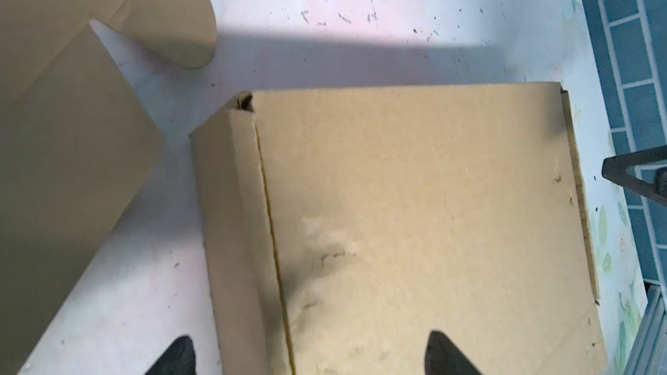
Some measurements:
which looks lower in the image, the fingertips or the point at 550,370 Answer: The point at 550,370
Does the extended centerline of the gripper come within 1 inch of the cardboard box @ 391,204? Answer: No
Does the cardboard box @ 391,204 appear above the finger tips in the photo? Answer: Yes
